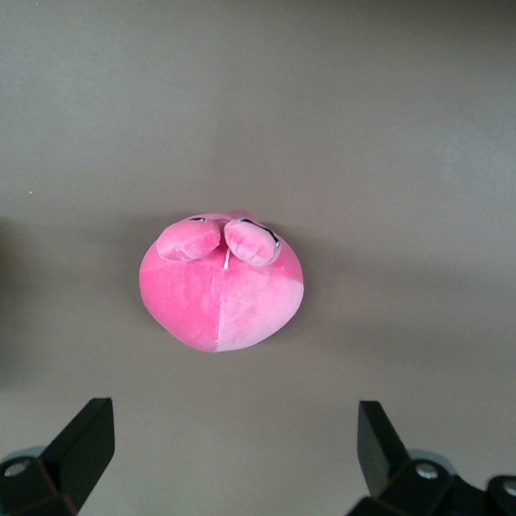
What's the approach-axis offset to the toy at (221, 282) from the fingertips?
~25.3 cm
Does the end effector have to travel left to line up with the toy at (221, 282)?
yes
